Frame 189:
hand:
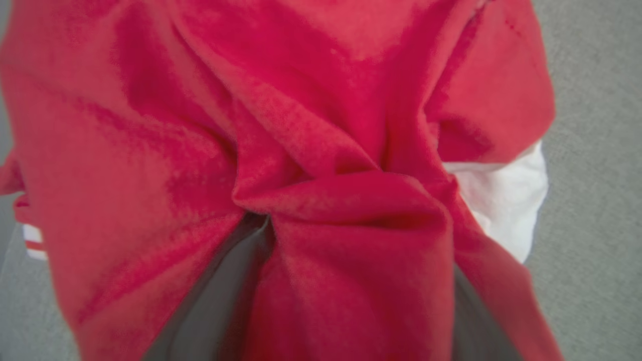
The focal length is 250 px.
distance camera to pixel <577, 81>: 9 centimetres
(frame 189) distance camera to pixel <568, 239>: 9 centimetres
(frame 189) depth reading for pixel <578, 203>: 9 centimetres
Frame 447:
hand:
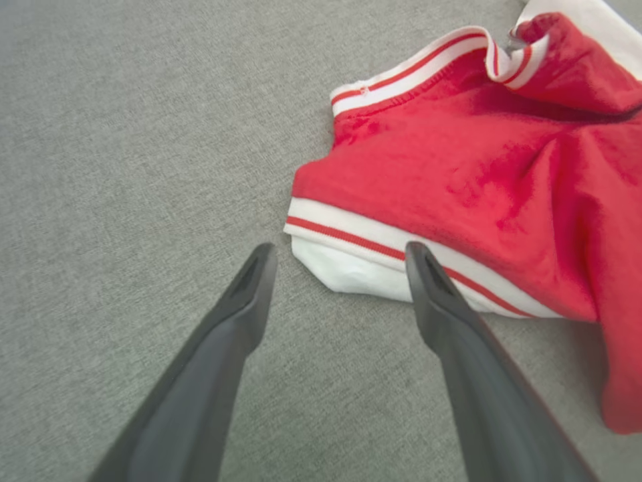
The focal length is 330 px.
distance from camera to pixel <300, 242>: 14 centimetres
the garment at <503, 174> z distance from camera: 15 centimetres
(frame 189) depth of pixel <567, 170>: 9 centimetres
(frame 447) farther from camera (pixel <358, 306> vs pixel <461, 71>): Pixel <461, 71>
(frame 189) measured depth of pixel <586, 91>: 9 centimetres
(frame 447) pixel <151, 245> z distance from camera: 15 centimetres
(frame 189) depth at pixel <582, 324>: 9 centimetres
